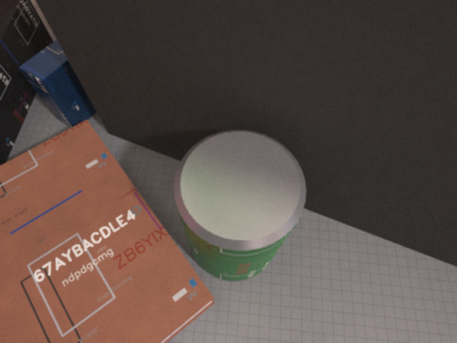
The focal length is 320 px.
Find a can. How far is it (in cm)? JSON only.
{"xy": [238, 201], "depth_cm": 16.8}
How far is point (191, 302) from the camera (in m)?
0.21
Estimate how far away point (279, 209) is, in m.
0.17
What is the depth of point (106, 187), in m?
0.25
